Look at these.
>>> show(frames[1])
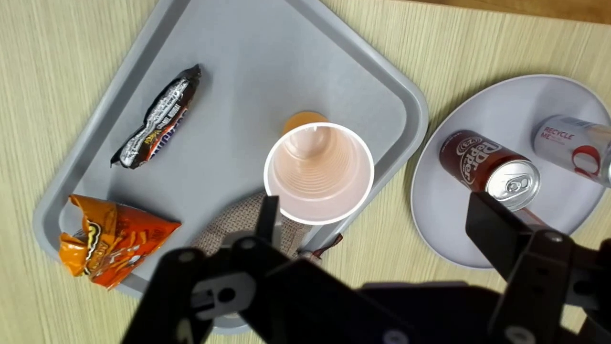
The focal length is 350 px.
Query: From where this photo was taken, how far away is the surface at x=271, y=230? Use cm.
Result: The surface at x=271, y=230 sits about 12.7 centimeters away.
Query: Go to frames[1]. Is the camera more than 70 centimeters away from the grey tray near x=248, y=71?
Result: no
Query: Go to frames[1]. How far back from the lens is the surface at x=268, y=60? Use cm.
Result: Estimated at 36.6 centimeters.
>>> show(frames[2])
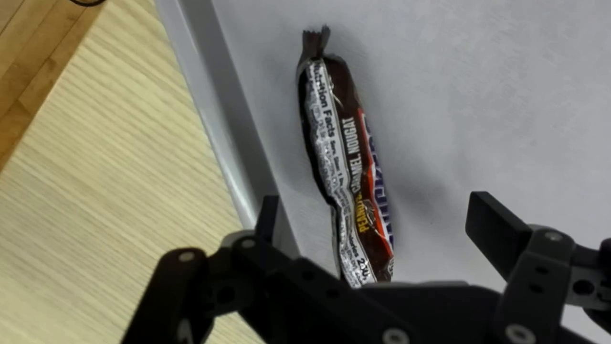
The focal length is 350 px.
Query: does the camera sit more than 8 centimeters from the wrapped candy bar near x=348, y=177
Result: yes
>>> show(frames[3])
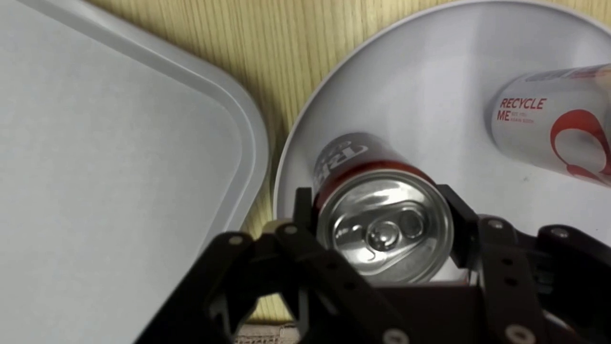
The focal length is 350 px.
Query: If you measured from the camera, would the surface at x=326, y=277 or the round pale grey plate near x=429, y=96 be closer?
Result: The surface at x=326, y=277 is nearer.
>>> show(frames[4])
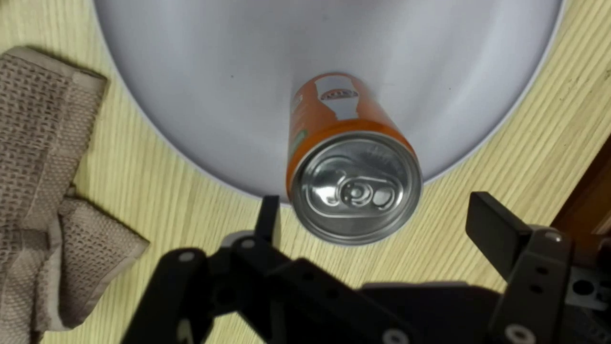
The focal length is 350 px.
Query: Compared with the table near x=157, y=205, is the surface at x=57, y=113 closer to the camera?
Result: yes
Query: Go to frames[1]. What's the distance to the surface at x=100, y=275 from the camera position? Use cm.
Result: 39.0 centimeters.
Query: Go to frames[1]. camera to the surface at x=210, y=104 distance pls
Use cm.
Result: Around 37.7 centimeters.
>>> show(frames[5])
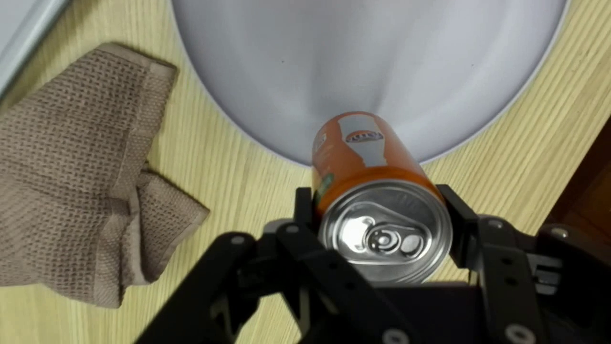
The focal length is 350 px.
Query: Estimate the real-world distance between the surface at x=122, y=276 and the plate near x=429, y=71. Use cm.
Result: About 29.8 centimeters, straight-line.
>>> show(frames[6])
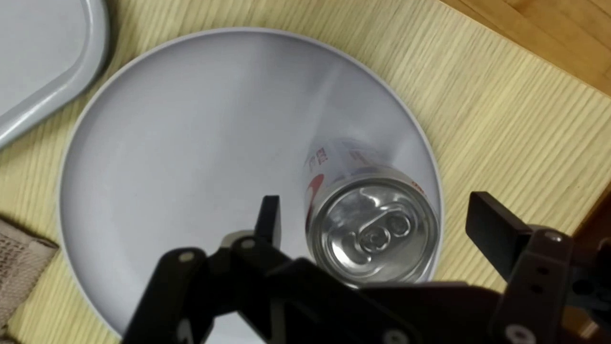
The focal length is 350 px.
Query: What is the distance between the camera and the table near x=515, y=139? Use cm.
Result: 24.8 centimeters, roughly.
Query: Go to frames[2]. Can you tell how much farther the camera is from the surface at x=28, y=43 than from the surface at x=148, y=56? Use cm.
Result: Roughly 70.6 centimeters.
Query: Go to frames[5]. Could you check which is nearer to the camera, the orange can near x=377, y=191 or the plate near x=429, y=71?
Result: The orange can, by the look of it.
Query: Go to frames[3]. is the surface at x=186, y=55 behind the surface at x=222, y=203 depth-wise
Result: no
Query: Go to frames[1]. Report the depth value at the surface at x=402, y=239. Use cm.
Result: Roughly 47.1 centimeters.
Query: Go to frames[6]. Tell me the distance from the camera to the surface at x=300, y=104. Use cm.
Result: 23.5 centimeters.
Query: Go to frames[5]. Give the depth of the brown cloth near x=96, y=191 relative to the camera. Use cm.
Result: The depth is 26.2 centimeters.
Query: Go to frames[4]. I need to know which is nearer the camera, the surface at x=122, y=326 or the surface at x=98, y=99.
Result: The surface at x=98, y=99, I think.
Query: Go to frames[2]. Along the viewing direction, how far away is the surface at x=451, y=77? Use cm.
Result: Around 16.9 centimeters.
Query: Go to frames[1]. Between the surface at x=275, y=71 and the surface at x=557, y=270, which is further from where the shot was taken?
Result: I'd go with the surface at x=275, y=71.
